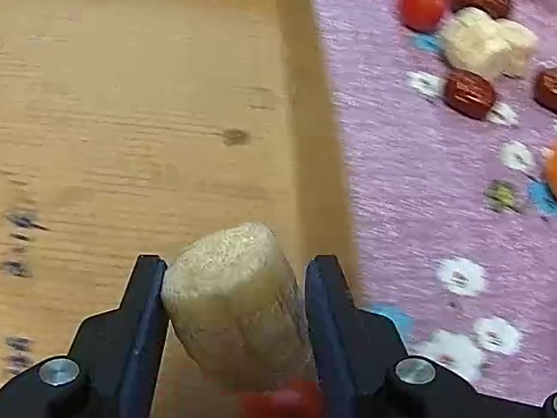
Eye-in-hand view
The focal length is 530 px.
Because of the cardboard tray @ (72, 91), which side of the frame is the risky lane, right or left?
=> Left.
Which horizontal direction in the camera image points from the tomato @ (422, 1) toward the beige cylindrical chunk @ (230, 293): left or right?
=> Left.
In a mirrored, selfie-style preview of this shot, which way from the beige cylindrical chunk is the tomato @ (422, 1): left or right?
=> Left.
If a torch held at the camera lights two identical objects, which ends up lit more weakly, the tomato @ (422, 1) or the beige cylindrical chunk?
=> The tomato.
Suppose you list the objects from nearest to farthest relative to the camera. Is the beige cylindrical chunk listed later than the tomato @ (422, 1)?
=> No.
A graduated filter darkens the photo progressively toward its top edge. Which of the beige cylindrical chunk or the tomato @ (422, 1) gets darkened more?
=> The tomato.
